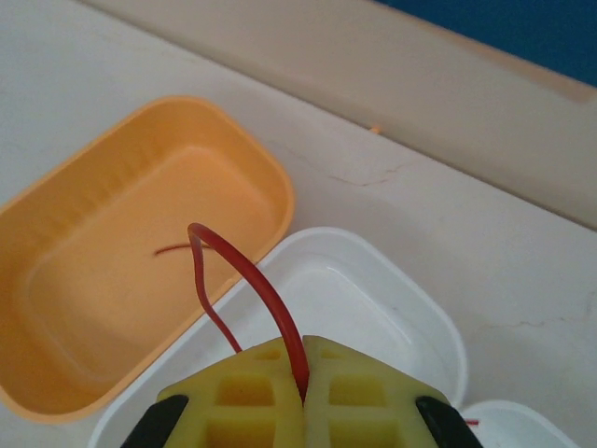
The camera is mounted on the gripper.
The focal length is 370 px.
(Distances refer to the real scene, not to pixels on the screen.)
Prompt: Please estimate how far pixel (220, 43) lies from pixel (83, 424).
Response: ~37.1cm.

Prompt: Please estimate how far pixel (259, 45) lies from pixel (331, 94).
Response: ~8.7cm.

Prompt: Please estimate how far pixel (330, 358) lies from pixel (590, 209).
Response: ~39.5cm.

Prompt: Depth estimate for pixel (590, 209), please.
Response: ~35.5cm.

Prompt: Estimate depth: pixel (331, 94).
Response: ~37.8cm.

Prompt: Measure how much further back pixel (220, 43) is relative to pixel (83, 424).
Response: ~10.2cm.

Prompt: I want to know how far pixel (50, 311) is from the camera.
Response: ~30.5cm.

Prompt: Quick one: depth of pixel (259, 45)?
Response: ~36.3cm.

